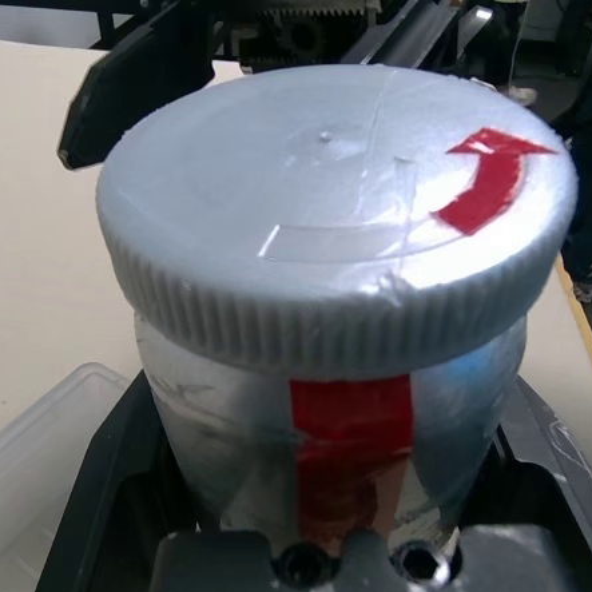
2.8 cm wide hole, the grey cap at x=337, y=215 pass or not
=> No.
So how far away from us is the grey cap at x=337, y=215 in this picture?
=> 0.060 m.
